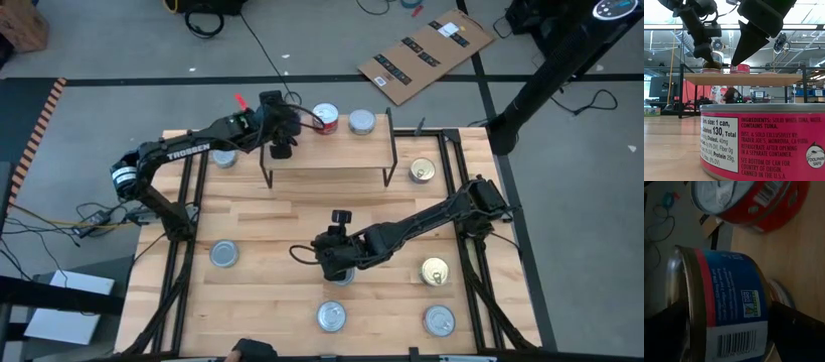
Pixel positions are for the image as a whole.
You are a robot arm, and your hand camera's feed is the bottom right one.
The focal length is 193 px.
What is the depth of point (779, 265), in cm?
17.8
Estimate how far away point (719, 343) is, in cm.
8.3
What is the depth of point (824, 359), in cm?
6.2
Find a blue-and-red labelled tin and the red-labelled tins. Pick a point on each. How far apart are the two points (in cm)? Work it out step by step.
Blue-and-red labelled tin: pixel (729, 295), depth ≈ 8.6 cm
Red-labelled tins: pixel (750, 195), depth ≈ 13.6 cm
Offset in the image plane ≈ 6.9 cm
Depth offset = 13.6 - 8.6 = 5.0 cm
Straight-line distance = sqrt(offset in the image plane^2 + depth offset^2) = sqrt(6.9^2 + 5.0^2) = 8.5 cm
